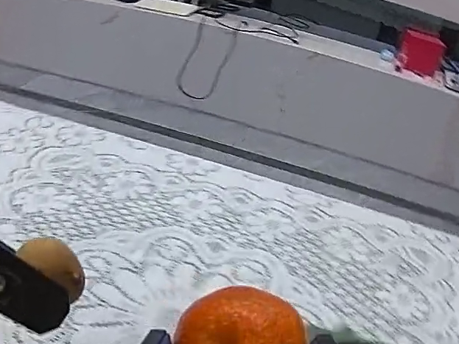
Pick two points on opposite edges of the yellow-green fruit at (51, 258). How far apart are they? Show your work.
Real size ≈ 2.6 cm
Opposite edges: (29, 240), (84, 286)
Apparent size = √((84 − 29)² + (286 − 240)²) = 72 px
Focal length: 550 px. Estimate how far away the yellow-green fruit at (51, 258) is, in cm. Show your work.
Distance from the camera = focal length × real size ÷ apparent size = 550 × 2.6 ÷ 72 = 19.9 cm
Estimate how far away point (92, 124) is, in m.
1.633
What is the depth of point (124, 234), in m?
0.481
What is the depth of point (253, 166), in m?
1.595
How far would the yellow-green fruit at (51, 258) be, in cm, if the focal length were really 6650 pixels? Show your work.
Distance from the camera = focal length × real size ÷ apparent size = 6650 × 2.6 ÷ 72 = 240.1 cm
